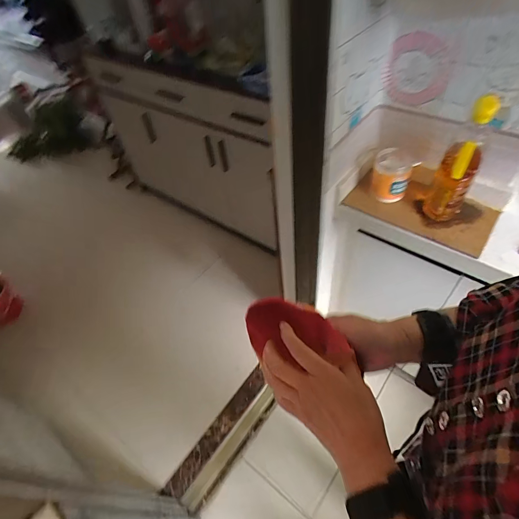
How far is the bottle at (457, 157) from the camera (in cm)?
66.4
